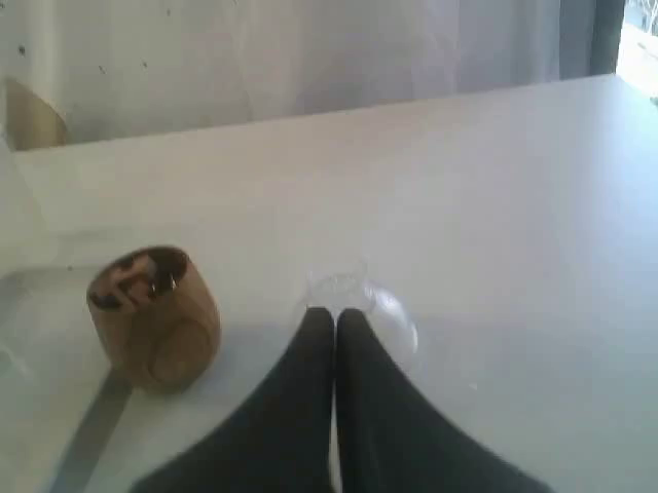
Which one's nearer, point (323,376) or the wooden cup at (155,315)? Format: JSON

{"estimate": "point (323,376)"}

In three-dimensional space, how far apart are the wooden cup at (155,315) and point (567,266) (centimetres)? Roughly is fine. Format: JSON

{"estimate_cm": 27}

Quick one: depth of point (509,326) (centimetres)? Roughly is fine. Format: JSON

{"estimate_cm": 32}

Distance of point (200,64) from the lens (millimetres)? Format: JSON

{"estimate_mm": 717}

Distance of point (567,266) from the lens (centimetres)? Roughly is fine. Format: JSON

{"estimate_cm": 35}

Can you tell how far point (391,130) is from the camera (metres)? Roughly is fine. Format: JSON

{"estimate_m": 0.61}

